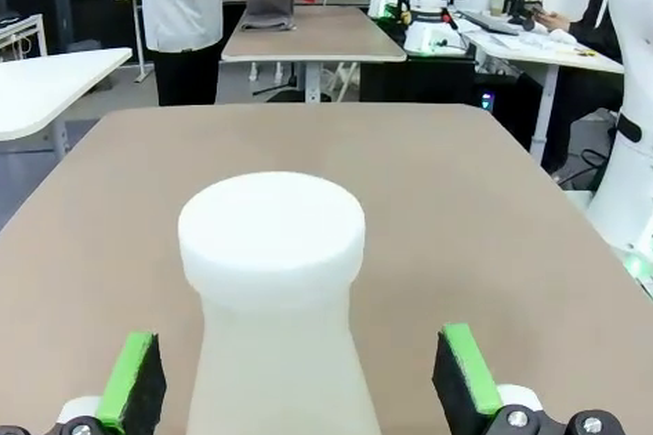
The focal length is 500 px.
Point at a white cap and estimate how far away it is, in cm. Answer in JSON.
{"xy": [279, 235], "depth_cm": 12.8}
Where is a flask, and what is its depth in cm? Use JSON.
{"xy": [267, 318], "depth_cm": 12.7}
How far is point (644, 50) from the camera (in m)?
0.532
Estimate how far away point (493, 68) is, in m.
2.507
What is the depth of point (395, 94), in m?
1.715
